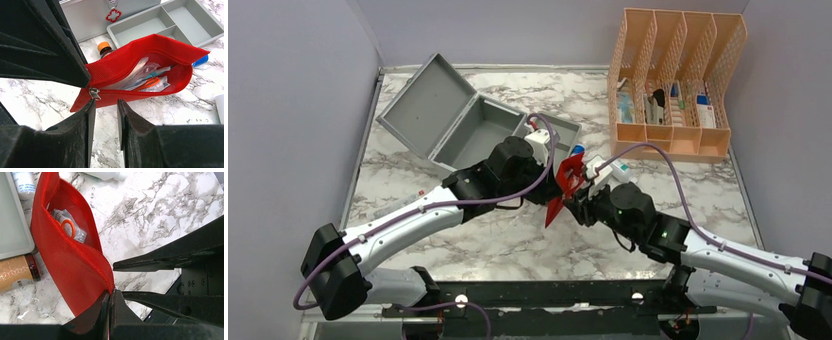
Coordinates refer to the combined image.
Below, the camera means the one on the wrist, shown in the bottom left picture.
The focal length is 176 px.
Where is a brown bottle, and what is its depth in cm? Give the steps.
Position in the image: (8, 274)
Opposite edges: (1, 260), (9, 290)
Size in pixels = sqrt((9 - 1)^2 + (290 - 260)^2) = 31 px
Actual size ≈ 4.2 cm
Distance from the camera = focal length * actual size / size in pixels = 176 * 4.2 / 31 = 23.8 cm
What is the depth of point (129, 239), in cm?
37.2
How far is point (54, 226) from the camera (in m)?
0.15
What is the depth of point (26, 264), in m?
0.24
